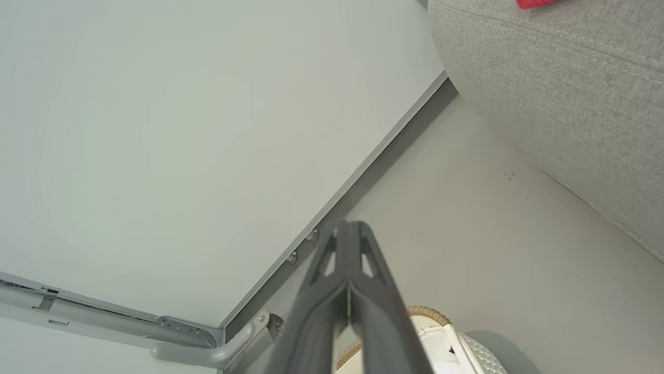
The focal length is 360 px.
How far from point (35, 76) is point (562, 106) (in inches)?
27.85

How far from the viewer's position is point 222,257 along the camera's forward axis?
84.7 cm

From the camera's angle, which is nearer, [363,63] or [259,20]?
[259,20]

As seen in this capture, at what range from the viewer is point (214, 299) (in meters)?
0.914

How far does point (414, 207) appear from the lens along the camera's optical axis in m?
0.712

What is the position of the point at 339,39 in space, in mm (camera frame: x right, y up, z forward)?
(14, 260, 641)

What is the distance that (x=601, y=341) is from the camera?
386mm

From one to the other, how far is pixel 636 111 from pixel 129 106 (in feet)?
2.219

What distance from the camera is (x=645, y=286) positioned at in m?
0.378

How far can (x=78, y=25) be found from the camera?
53.9cm

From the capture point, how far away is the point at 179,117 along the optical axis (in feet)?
2.137

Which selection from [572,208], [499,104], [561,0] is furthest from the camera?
[572,208]

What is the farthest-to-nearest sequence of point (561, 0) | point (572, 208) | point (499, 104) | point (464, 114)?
point (464, 114) → point (572, 208) → point (499, 104) → point (561, 0)

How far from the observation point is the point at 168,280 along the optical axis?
849 mm

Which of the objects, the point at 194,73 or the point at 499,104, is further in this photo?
the point at 194,73

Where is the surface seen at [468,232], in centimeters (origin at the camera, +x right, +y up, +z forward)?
(22.6, -7.5, 58.8)

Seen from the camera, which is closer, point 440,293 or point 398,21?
point 440,293

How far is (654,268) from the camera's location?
37.9 centimetres

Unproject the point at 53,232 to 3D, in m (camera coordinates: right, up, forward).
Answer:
(-0.562, -0.091, 0.715)

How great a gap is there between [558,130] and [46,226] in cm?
86.5

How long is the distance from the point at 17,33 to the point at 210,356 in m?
0.736

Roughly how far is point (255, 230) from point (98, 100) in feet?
1.295

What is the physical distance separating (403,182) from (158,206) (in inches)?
20.28
